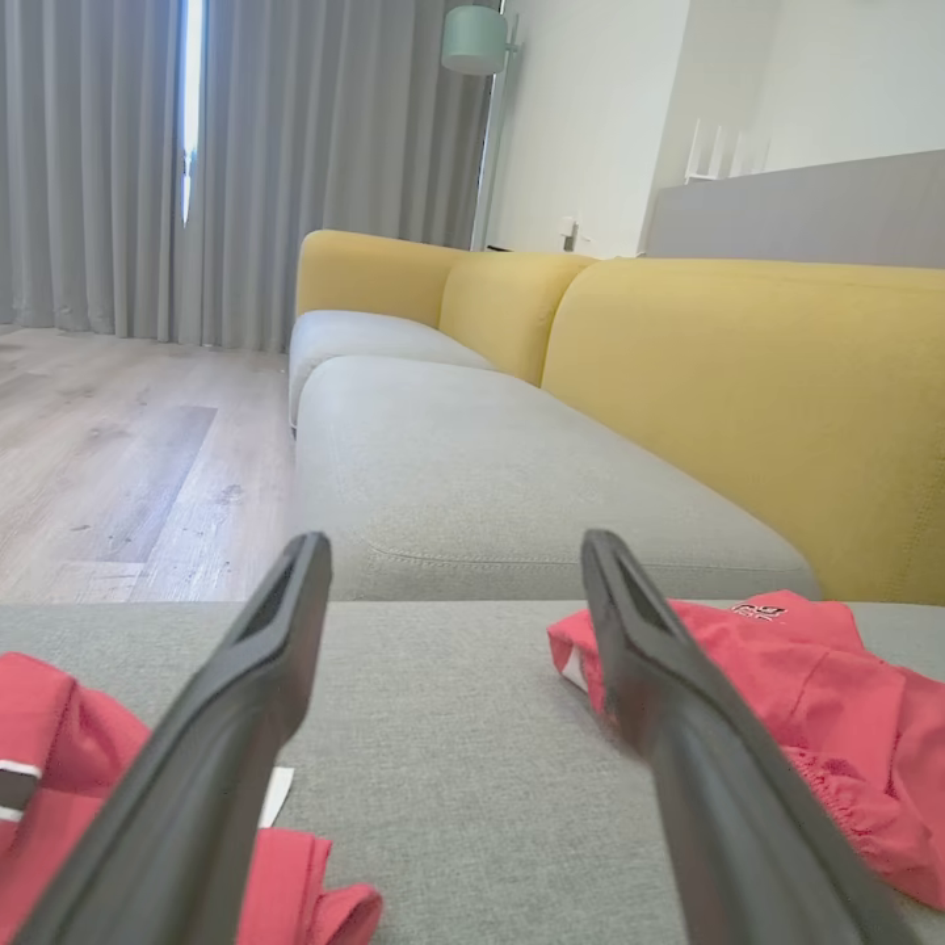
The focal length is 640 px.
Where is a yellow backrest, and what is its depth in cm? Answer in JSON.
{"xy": [903, 404], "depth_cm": 69.1}
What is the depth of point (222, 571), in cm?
117.4
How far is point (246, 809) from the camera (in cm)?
6.6
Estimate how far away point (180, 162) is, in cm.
306.4
